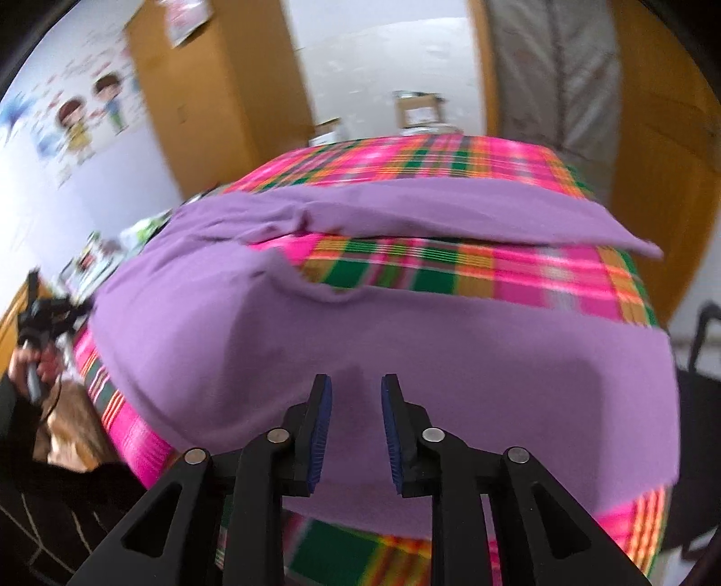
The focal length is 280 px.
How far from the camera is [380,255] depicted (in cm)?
24.9

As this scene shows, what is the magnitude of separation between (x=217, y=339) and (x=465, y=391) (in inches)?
7.07

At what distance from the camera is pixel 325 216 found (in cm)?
26.9

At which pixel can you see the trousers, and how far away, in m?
[316,325], 0.196 m

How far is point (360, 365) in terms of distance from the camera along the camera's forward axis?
0.170m

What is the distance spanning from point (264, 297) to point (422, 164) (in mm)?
353

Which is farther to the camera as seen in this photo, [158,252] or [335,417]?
[158,252]

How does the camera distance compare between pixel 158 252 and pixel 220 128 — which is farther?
pixel 220 128

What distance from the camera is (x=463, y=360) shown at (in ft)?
0.522

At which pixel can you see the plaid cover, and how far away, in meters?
(451, 266), 0.222 meters

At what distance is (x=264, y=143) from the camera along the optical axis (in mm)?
1093

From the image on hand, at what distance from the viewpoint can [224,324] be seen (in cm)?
20.3

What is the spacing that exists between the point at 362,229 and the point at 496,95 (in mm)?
1302

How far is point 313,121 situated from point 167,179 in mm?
1021

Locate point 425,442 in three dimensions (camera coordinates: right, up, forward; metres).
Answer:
(0.019, -0.039, 0.074)

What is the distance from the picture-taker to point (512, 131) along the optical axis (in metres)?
1.156

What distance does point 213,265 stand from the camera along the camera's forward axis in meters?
0.293

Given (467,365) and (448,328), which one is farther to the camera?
(448,328)

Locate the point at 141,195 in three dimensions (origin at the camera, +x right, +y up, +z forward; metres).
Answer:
(-1.357, 0.710, 1.221)
